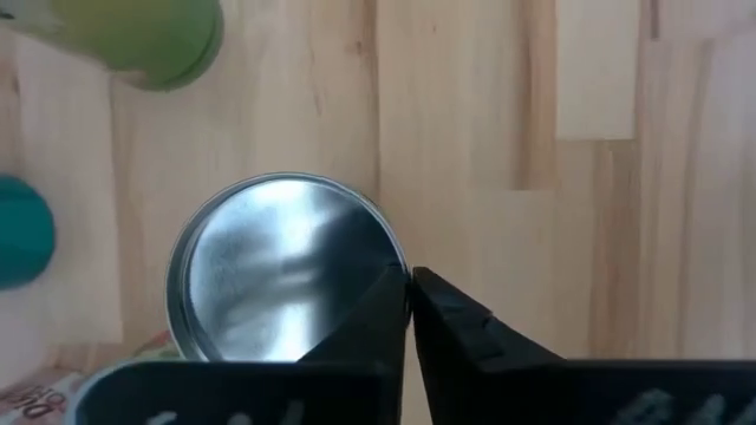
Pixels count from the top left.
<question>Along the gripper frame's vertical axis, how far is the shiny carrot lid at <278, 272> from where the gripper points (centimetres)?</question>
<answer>up by 0.4</answer>
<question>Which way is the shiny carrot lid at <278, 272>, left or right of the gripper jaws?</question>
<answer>left</answer>
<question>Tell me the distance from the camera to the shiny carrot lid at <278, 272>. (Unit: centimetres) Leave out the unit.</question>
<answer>10.5</answer>
